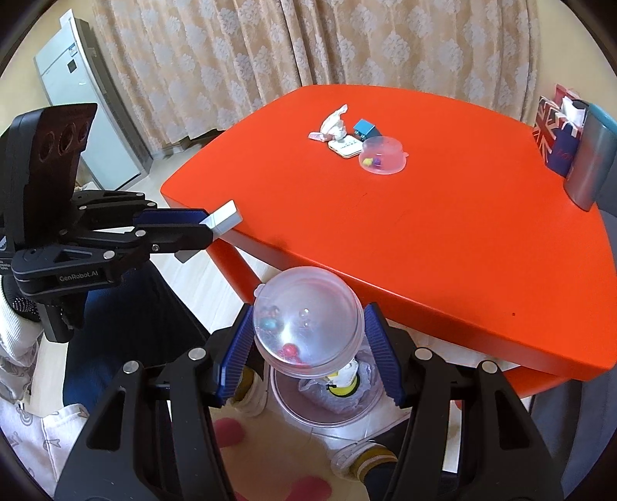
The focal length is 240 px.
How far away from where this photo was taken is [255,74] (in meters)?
1.006

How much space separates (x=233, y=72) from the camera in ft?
3.396

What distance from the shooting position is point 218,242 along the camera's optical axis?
477 millimetres

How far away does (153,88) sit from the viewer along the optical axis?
1131mm

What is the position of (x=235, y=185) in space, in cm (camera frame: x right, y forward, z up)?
(-9.9, 30.1, 8.6)

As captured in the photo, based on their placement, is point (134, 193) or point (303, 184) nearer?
point (134, 193)

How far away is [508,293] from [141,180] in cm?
231.9

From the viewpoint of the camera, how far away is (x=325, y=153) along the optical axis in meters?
0.309

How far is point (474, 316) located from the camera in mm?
143

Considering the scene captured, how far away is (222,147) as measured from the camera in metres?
0.399

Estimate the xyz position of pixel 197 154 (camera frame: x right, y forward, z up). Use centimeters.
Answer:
(-22.3, 41.2, 19.1)

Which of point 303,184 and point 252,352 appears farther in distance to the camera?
point 252,352

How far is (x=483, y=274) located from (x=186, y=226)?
23.0 cm

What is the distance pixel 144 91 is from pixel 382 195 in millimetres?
1951

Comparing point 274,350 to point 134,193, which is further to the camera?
point 134,193

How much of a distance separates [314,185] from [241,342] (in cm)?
21.2

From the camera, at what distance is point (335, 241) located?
0.212m

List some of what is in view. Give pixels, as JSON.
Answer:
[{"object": "round clear plastic trash bin", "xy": [328, 409]}]
